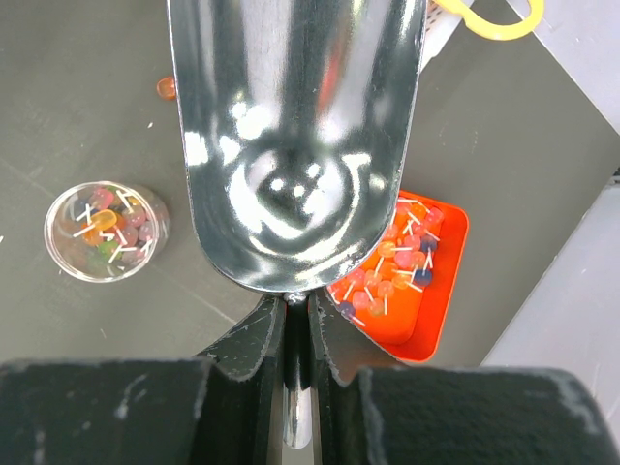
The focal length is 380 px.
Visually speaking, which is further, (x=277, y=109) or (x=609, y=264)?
(x=609, y=264)

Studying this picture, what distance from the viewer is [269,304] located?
111 mm

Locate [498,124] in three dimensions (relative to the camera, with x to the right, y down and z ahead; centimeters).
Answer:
(24.7, -14.6, 49.3)

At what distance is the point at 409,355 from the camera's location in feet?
1.504

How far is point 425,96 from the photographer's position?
18.30 inches

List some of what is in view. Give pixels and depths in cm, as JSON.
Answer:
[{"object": "orange tray", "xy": [437, 325], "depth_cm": 44.3}, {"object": "empty metal scoop", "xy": [296, 126], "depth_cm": 11.2}]

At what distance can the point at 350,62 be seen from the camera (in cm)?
10.7

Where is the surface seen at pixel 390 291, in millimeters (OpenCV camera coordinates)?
(101, 69, 472)

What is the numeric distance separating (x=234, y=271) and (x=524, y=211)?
51.5 centimetres

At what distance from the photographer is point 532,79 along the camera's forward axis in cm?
49.8

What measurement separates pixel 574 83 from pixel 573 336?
1.116 ft

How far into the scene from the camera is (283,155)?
0.113 metres

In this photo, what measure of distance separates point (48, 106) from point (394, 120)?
0.399 meters

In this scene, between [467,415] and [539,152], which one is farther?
[539,152]

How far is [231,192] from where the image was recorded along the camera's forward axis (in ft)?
0.369

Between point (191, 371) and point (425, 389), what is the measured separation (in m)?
0.020

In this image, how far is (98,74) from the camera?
38.1 cm

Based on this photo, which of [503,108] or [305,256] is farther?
[503,108]
